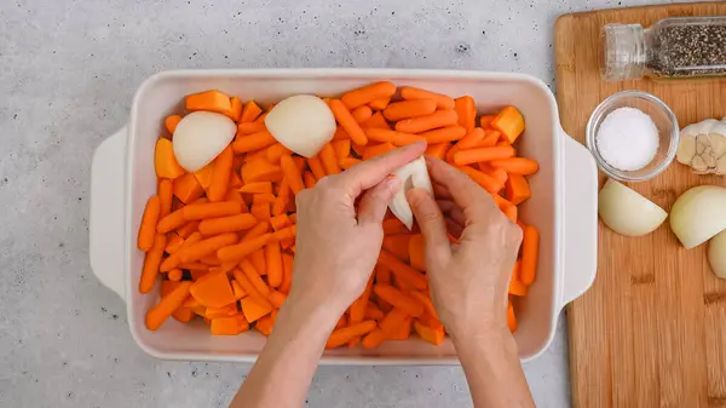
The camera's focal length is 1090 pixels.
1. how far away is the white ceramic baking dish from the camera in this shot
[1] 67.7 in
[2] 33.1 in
2
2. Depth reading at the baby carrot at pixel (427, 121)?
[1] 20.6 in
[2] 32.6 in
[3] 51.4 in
2
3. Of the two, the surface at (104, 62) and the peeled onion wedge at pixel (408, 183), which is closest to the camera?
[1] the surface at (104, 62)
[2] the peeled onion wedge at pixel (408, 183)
2
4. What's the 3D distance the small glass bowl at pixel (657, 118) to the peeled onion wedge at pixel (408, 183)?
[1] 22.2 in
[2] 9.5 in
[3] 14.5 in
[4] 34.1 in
2
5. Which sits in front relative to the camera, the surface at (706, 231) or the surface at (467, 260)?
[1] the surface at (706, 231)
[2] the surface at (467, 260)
2
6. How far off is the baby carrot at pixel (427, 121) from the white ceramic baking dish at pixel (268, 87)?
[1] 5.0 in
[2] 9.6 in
1
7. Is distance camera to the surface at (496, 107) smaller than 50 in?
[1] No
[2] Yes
2
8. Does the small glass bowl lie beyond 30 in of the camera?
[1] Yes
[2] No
1
